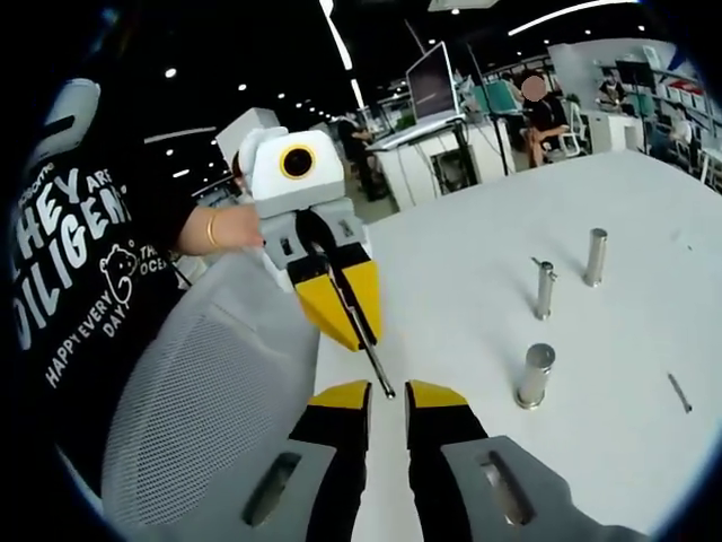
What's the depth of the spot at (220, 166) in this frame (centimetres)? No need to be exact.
~327cm
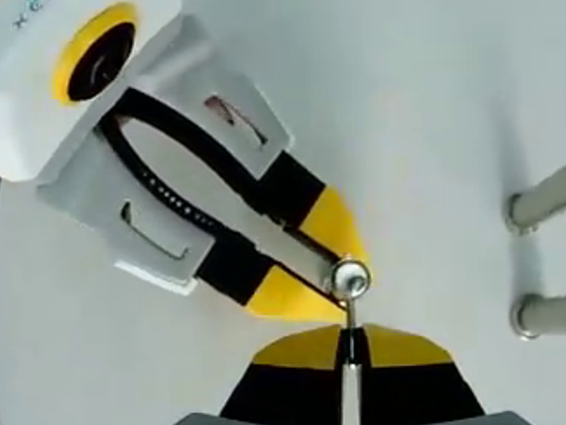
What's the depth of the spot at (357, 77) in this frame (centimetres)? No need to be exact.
~21cm
